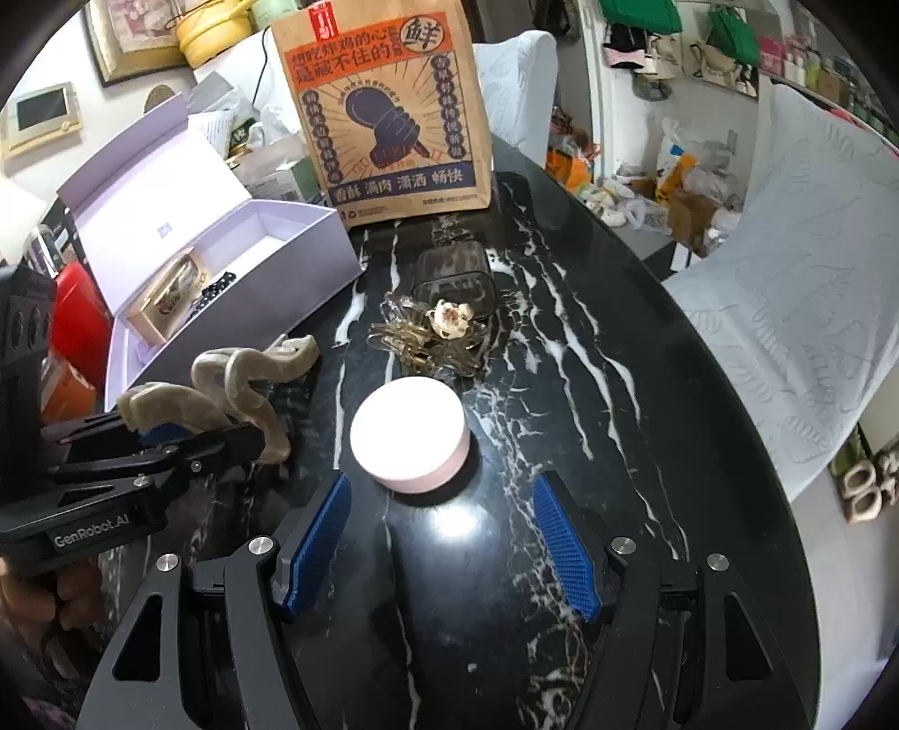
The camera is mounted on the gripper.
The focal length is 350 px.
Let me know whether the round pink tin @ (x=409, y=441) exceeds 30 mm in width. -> Yep.
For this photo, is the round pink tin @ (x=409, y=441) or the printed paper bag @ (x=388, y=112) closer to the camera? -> The round pink tin.
